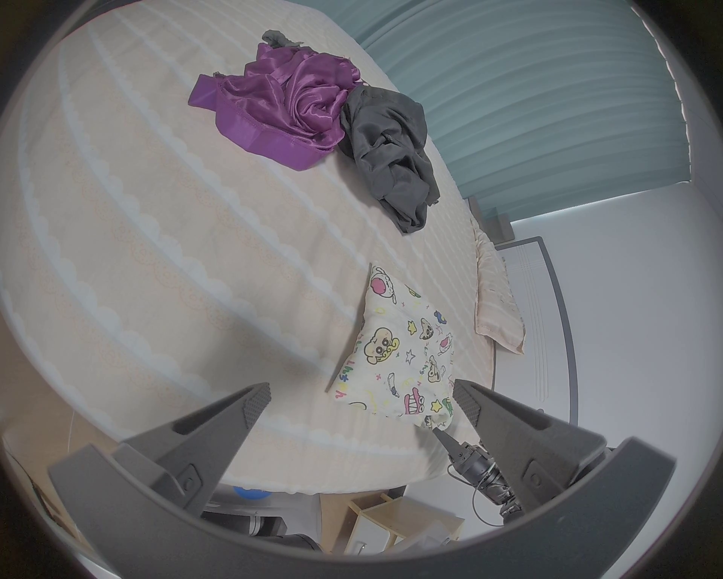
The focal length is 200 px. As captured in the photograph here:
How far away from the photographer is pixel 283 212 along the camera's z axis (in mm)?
208

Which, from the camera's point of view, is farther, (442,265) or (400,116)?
(442,265)

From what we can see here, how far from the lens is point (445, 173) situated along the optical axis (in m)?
0.91

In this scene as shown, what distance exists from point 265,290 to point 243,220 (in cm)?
7.5

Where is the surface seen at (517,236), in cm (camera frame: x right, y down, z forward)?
(126.0, -43.1, 127.5)

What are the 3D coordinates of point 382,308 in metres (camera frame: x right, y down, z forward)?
(0.027, 0.024, 0.247)

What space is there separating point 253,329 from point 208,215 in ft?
0.38

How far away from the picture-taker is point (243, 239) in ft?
0.56

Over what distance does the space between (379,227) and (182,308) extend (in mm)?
308

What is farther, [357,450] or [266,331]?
[357,450]

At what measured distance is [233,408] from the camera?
0.198ft

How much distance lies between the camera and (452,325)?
20.62 inches

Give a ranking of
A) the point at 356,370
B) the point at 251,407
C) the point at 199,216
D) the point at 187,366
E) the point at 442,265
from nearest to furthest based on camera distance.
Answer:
the point at 251,407
the point at 187,366
the point at 199,216
the point at 356,370
the point at 442,265

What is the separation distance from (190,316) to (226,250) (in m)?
0.07

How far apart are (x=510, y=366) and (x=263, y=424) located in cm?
113.8

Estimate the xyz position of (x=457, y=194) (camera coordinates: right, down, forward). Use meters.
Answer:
(0.578, -0.570, 1.020)

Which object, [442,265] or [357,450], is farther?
[442,265]

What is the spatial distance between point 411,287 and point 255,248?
0.972 ft

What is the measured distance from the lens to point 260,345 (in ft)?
0.54

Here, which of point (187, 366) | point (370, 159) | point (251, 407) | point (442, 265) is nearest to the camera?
point (251, 407)

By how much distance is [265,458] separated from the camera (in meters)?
0.14

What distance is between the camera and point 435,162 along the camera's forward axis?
2.608 feet

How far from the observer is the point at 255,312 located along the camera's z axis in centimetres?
16.8
